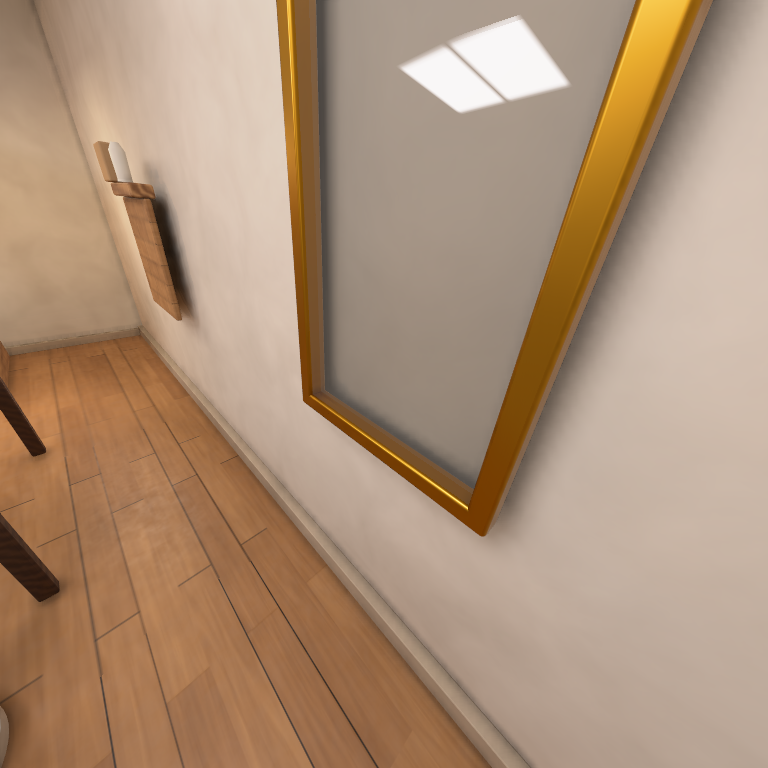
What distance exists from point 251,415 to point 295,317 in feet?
2.867

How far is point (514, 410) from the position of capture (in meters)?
0.445

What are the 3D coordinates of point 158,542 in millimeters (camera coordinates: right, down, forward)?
(-1060, 745, 1375)

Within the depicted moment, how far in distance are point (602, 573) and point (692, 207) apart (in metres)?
0.557

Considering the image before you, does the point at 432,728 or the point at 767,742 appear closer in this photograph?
the point at 767,742

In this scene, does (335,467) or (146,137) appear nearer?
(335,467)

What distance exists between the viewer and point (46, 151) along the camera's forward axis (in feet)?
8.211

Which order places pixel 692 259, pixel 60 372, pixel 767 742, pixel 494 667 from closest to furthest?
pixel 692 259, pixel 767 742, pixel 494 667, pixel 60 372

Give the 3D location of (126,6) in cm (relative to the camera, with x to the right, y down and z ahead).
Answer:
(-99.5, -145.9, 113.1)

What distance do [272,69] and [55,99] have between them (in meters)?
3.435

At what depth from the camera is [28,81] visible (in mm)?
2317

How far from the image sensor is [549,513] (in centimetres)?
54.4

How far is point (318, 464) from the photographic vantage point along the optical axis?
119.4 cm

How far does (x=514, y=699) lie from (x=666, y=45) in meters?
1.255

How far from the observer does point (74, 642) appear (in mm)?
1047

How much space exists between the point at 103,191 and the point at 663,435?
13.197 ft

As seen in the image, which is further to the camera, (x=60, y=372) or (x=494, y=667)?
(x=60, y=372)

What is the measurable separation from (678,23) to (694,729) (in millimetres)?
938

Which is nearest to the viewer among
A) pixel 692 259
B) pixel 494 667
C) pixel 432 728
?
pixel 692 259

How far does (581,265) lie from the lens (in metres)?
0.334

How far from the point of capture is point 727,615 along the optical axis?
0.405 meters

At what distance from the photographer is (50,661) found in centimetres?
100.0

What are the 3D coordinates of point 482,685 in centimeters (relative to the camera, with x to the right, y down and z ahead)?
(29.1, 89.2, 86.6)
